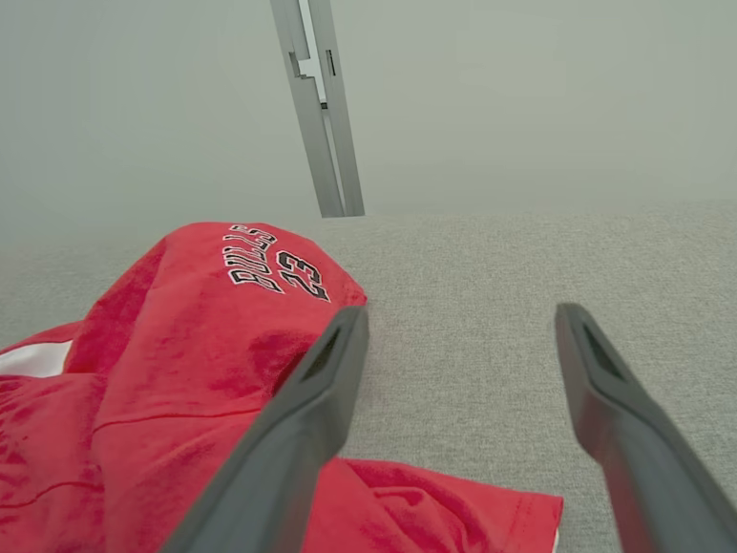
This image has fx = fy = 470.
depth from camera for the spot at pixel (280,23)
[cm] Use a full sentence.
The camera is separated from the spot at pixel (280,23) by 69.2 centimetres.
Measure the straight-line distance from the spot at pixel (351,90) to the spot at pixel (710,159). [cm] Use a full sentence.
Between the spot at pixel (351,90) and the spot at pixel (710,159), the distance is 57.8 centimetres.
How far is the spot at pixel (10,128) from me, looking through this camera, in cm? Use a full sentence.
From the viewpoint of this photo, the spot at pixel (10,128) is 84.8 centimetres away.
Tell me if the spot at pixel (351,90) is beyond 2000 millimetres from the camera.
no
